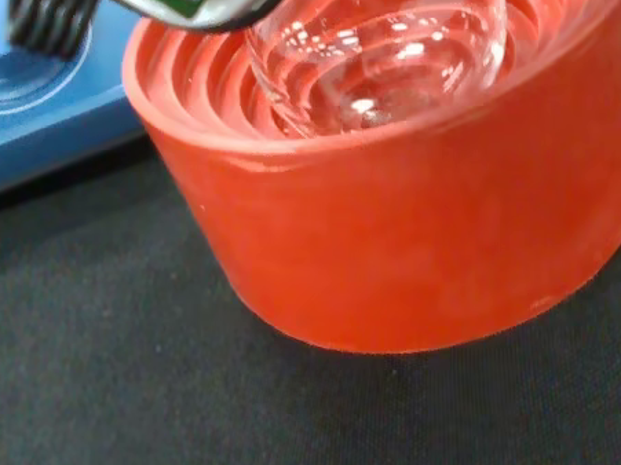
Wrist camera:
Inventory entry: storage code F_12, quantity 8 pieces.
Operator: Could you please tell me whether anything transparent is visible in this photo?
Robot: Yes, there is.
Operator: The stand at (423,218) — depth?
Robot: 131 millimetres.
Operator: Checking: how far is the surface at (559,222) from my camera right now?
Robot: 141 millimetres.
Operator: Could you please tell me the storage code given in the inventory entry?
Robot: The storage code is F_12.
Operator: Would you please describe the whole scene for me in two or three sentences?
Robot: A large red-orange holder with stepped rings inside sits on a dark surface, with a rounded clear glass object resting in it. Part of a blue object with a circular feature is visible at the upper left. Blurry parts of what looks like the gripper show along the top edge.
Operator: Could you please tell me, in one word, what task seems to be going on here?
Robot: Manipulation
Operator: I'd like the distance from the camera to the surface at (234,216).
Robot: 142 millimetres.
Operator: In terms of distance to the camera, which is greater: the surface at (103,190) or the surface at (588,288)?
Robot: The surface at (103,190).
